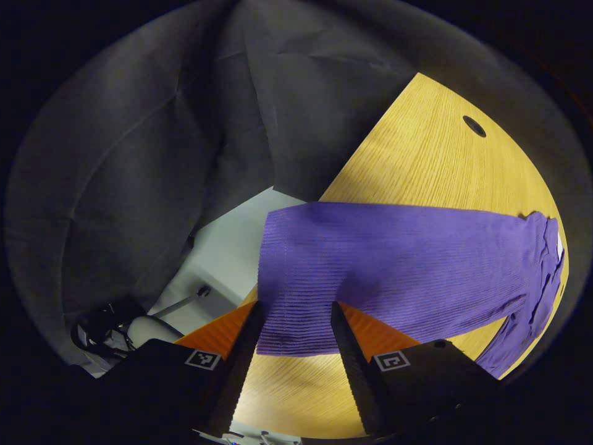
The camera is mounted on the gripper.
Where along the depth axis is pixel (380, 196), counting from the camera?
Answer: 7.2 inches
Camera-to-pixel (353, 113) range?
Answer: 17.7 inches
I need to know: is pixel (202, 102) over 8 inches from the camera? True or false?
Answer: True
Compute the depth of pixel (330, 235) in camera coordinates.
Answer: 6.4 inches
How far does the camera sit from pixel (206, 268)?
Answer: 32.9 inches
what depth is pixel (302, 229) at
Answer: 6.5 inches
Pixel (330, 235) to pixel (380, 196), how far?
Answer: 2.9 inches
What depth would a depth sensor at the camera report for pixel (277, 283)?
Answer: 5.9 inches
